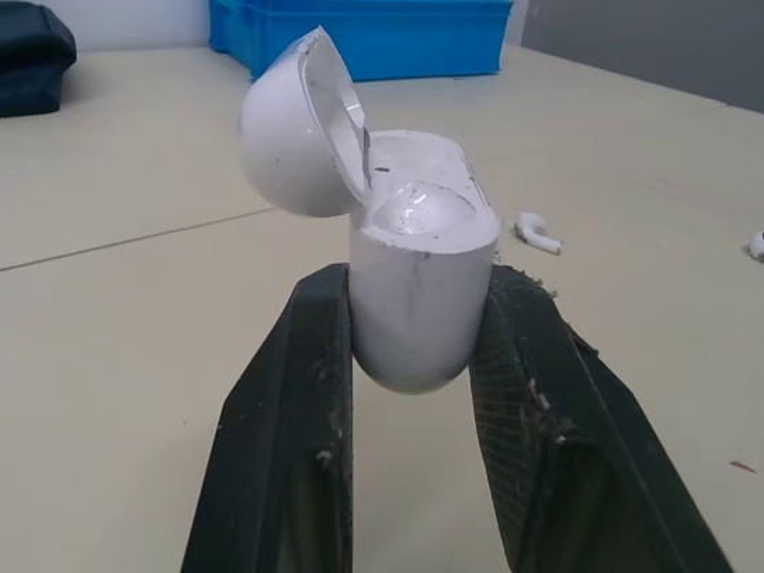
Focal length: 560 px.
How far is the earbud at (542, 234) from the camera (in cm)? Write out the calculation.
Physical size ≈ 2.6 cm
Edge pixels: (516, 221), (561, 243)
Size in the image = √((561 − 516)² + (243 − 221)²) = 50 px
Distance from the camera = focal length × physical size ÷ size in the image = 560 × 2.6 ÷ 50 = 29.1 cm
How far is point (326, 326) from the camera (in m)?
0.072
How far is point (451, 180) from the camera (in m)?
0.080
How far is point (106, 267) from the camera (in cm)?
24.5
